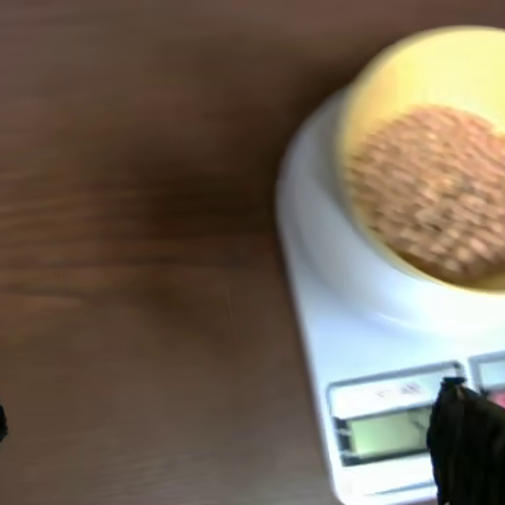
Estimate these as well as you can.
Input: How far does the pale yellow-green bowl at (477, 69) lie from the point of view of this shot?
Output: 21.0 centimetres
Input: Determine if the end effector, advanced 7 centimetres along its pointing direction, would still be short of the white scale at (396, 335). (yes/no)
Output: yes
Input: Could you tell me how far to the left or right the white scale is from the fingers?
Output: 8.9 centimetres right
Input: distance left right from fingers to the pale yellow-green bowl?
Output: 11.9 centimetres right
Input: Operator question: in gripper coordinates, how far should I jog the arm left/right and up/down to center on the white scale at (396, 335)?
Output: 8.9 centimetres right, then 6.8 centimetres down
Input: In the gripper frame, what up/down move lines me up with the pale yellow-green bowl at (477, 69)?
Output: 5.6 centimetres up
